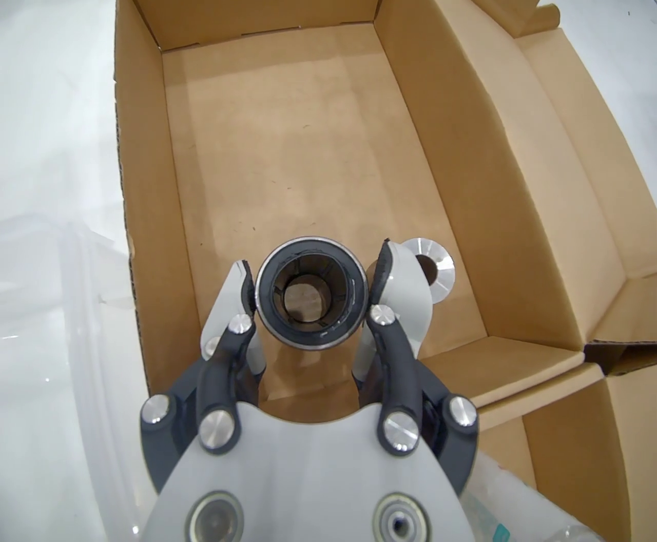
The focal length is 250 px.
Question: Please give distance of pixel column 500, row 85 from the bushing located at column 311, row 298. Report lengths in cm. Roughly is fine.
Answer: The bushing located at column 311, row 298 lies at a distance from pixel column 500, row 85 of about 20 centimeters.

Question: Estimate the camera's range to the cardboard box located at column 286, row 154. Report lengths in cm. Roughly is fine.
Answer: The cardboard box located at column 286, row 154 appears at a camera distance of 20 centimeters.

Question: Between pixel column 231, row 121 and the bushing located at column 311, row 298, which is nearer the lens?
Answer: When the bushing located at column 311, row 298 and pixel column 231, row 121 are compared by distance to the camera, the closer is the bushing located at column 311, row 298.

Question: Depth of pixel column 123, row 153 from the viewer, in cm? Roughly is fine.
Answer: Pixel column 123, row 153 lies at roughly 13 centimeters from the camera.

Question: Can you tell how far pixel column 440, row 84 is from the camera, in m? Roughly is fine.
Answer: Seen from the camera, pixel column 440, row 84 lies at a depth of 0.17 meters.

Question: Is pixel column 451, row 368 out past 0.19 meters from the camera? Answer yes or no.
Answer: No

